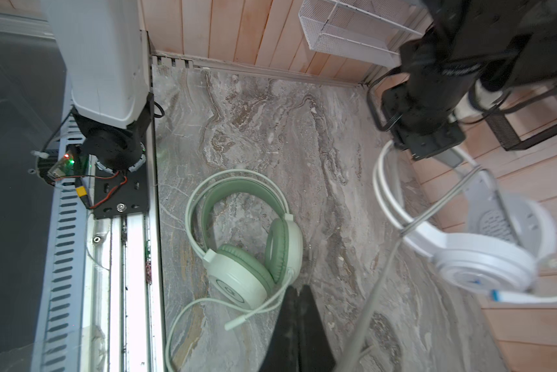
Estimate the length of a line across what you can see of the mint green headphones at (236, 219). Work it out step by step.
Physical size ≈ 23.6 cm
Opposite edges: (214, 174), (272, 289)
Apparent size = √((272 - 214)² + (289 - 174)²) = 129 px
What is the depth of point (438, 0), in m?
0.144
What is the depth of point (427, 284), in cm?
53.9
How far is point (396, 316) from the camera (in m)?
0.470
